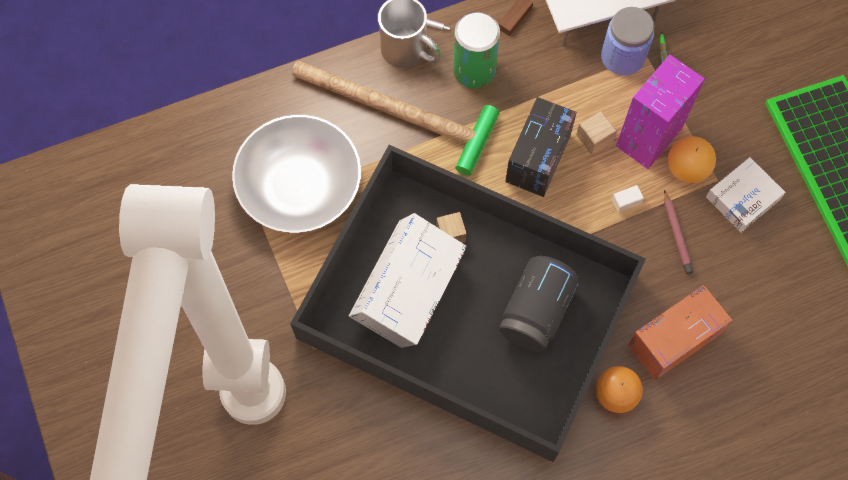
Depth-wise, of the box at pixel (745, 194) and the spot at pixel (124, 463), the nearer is the spot at pixel (124, 463).
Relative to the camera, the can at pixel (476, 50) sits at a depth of 6 feet.
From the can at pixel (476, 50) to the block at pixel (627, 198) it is 1 foot.
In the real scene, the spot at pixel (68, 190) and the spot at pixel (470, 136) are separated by 2 feet, point to point.
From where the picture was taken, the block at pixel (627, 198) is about 6 feet away.
